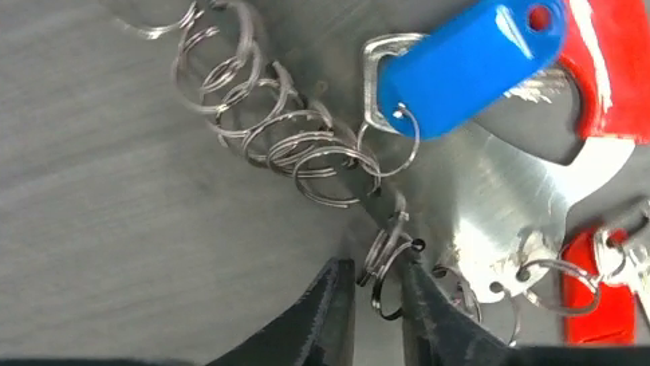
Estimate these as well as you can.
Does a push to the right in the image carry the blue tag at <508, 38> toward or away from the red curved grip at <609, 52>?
toward

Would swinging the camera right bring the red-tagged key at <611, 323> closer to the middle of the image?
yes

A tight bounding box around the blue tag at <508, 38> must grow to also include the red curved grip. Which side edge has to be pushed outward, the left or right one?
right

